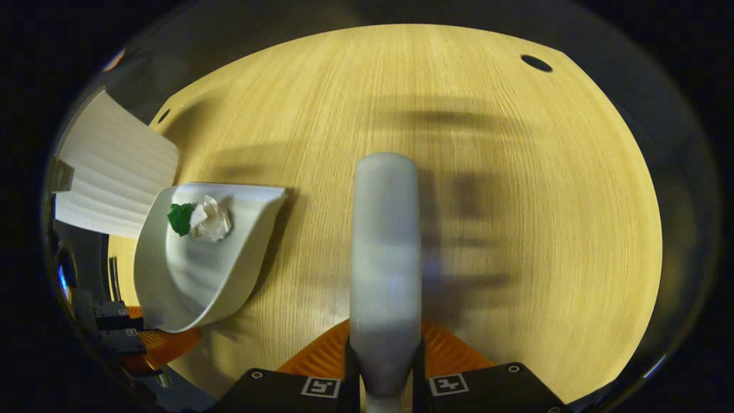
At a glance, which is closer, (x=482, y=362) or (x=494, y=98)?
(x=482, y=362)

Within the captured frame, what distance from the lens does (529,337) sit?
115 millimetres

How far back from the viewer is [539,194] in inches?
5.63

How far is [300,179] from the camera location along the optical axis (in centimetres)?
18.1

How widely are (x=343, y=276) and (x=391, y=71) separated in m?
0.233

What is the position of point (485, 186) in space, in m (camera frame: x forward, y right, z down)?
(0.153, 0.088, -0.019)

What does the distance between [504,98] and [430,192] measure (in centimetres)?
14.5

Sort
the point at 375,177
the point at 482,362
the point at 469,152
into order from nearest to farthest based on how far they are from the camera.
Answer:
the point at 482,362 < the point at 375,177 < the point at 469,152

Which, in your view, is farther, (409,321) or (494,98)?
(494,98)

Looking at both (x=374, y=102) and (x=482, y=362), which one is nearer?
(x=482, y=362)

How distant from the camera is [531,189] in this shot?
0.145 m

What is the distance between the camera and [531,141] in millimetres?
155

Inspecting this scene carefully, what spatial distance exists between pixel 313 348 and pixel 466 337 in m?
0.113

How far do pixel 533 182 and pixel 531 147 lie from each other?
0.038m

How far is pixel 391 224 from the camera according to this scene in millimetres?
100

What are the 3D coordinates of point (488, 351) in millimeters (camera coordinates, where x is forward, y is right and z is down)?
(120, 92, 123)

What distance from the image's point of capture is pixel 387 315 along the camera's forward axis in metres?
0.085

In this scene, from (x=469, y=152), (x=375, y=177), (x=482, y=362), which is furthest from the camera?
(x=469, y=152)

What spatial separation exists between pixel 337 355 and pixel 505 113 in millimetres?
240

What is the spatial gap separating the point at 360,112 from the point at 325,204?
10.0cm

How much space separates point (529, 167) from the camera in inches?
5.89

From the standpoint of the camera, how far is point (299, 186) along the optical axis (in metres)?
0.179

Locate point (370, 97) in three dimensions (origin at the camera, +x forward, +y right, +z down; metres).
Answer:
(0.193, 0.003, -0.117)
